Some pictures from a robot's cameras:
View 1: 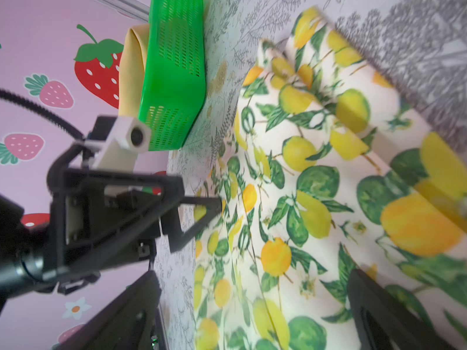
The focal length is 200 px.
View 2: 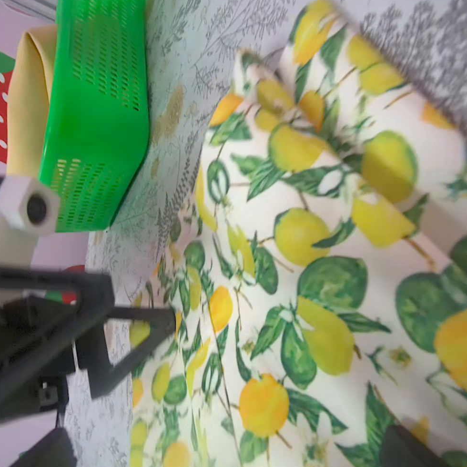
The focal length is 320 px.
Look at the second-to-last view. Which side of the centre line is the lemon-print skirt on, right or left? Right.
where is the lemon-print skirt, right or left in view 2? Right.
